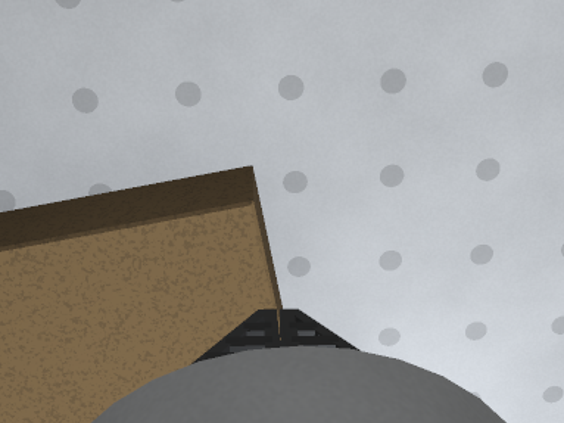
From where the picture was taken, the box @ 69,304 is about 155 mm away.
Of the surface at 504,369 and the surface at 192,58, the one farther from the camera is the surface at 504,369.
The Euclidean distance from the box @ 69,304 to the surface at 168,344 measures 26 mm.
